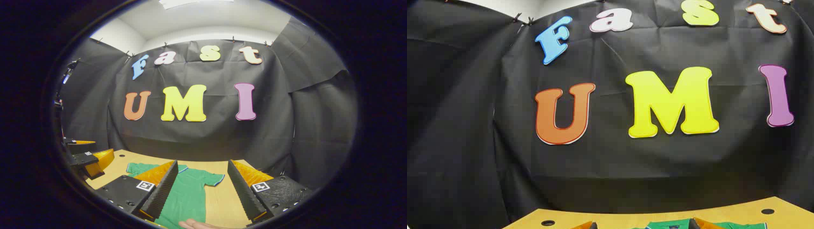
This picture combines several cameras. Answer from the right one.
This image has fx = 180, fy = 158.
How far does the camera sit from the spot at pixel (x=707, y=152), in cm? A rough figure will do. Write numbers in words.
fifty-two centimetres
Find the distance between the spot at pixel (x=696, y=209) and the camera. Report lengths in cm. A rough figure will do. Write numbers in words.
fifty centimetres
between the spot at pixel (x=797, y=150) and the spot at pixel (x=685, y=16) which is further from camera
the spot at pixel (x=685, y=16)
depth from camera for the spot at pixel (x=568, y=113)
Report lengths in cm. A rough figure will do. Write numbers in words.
seventy-two centimetres
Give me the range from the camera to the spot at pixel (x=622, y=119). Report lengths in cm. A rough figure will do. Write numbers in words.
sixty-six centimetres
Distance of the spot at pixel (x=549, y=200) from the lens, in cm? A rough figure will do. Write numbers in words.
sixty-five centimetres
